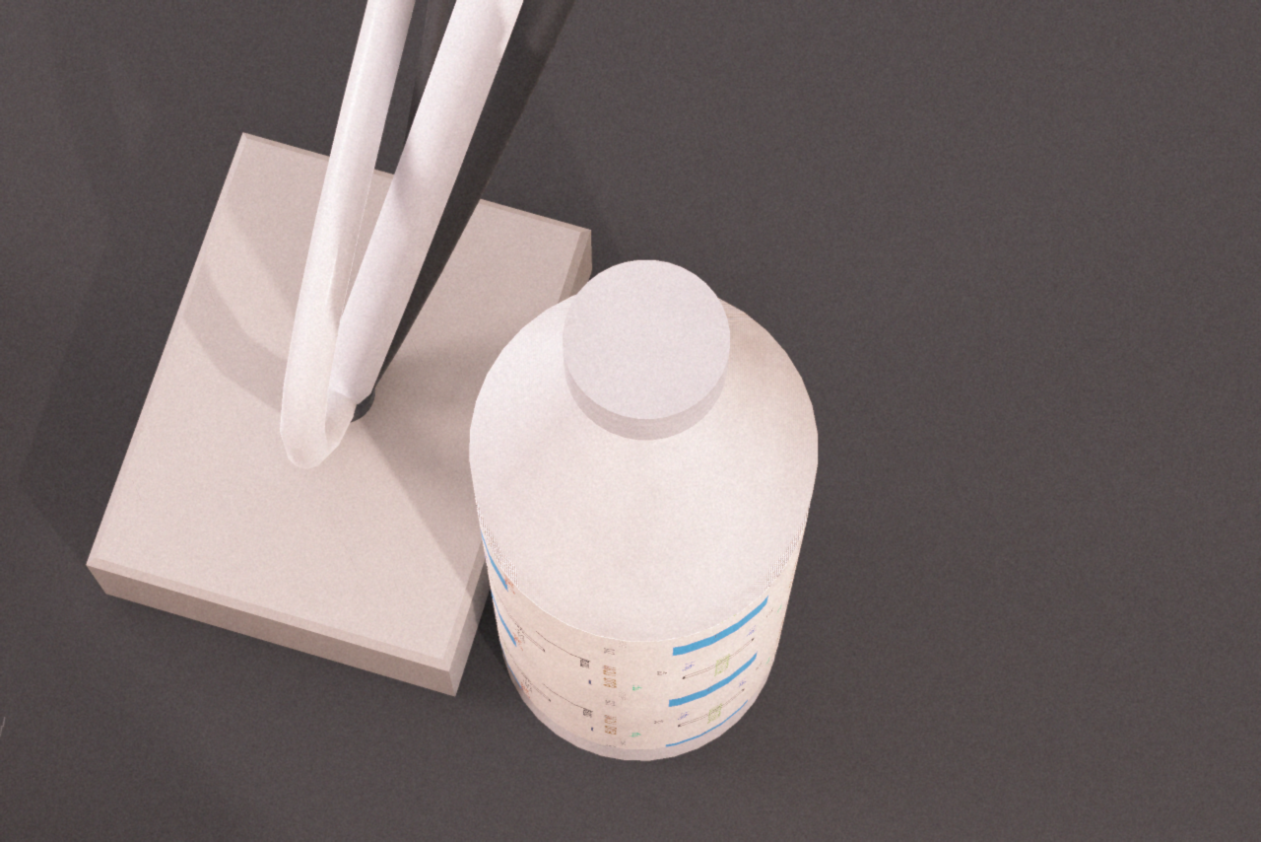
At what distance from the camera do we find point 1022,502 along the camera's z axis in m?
0.746

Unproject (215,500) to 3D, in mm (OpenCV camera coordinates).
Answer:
(-100, 19, 711)

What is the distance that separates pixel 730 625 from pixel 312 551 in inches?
5.47

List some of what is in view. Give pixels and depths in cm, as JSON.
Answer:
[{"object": "bottle", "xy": [641, 509], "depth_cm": 55.6}]

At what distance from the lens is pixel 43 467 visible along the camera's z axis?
0.748 meters

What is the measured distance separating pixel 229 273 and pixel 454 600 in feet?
0.331

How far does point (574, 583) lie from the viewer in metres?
0.576

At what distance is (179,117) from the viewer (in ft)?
2.546

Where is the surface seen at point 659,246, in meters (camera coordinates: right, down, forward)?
(0.008, -0.045, 0.766)

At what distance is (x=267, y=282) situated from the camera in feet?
2.387

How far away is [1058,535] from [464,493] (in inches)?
5.98

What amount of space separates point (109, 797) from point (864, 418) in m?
0.211

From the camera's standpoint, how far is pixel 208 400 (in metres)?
0.718

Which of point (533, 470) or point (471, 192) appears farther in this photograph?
point (471, 192)

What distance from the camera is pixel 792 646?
0.735 metres

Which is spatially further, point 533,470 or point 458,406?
point 458,406

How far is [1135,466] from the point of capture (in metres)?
0.749
